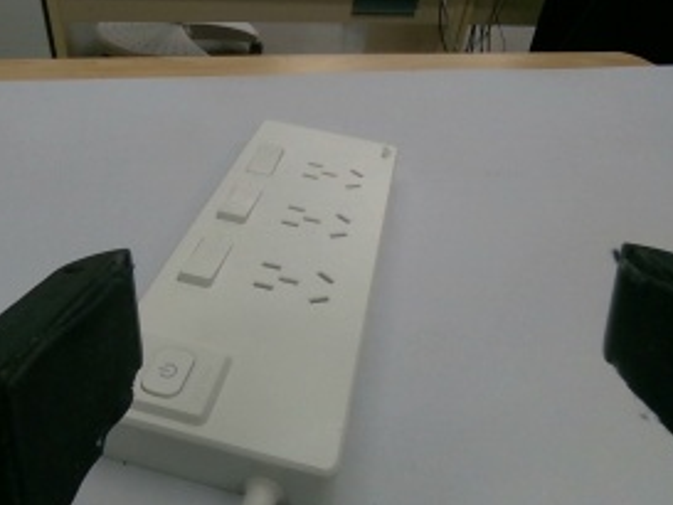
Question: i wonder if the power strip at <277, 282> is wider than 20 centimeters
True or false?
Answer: false

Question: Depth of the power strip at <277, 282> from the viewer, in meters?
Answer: 0.221 meters

